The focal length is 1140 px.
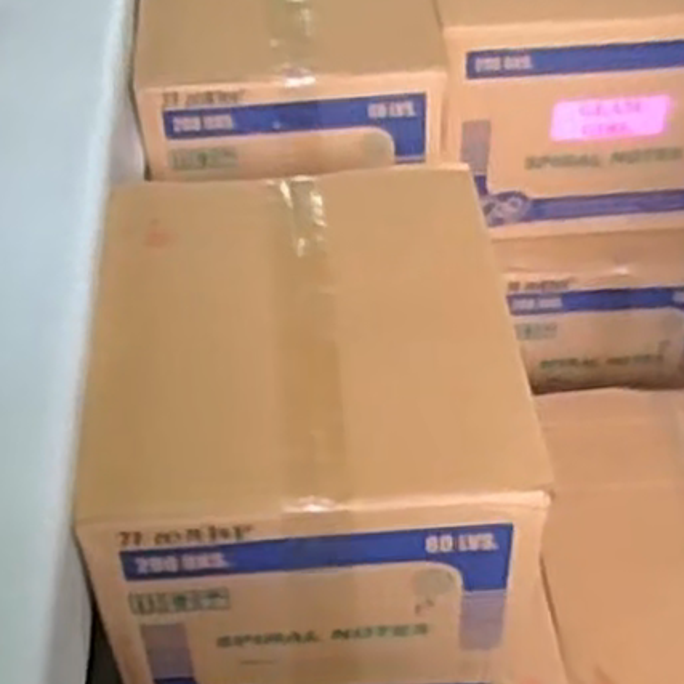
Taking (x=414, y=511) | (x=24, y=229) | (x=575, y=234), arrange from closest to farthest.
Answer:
1. (x=414, y=511)
2. (x=24, y=229)
3. (x=575, y=234)

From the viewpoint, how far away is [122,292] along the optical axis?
3.179ft

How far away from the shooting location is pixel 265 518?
0.792 m

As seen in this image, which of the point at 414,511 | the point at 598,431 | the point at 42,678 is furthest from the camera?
the point at 598,431

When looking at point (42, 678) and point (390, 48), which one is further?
point (390, 48)

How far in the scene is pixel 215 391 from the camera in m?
0.875

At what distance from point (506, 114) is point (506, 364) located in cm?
56.4

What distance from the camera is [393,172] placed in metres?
1.088

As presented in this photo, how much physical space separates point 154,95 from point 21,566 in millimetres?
651

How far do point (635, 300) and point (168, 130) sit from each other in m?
0.643

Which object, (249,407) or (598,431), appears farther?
(598,431)

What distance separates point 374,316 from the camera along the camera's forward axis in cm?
91.7

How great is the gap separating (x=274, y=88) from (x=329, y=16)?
0.155 metres

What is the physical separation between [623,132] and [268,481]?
792mm

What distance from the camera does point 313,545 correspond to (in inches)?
31.54

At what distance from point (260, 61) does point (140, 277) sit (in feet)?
1.263

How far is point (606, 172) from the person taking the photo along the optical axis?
56.60 inches

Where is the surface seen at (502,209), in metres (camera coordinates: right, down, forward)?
(0.201, -0.166, 1.448)

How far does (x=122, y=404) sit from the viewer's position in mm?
872

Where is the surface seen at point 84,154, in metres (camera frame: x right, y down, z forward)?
(-0.235, -0.169, 1.052)

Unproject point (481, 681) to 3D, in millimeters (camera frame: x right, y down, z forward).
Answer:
(118, 287, 944)

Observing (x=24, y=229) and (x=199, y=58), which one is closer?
(x=24, y=229)

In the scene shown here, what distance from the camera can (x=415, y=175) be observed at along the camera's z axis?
1.082 m
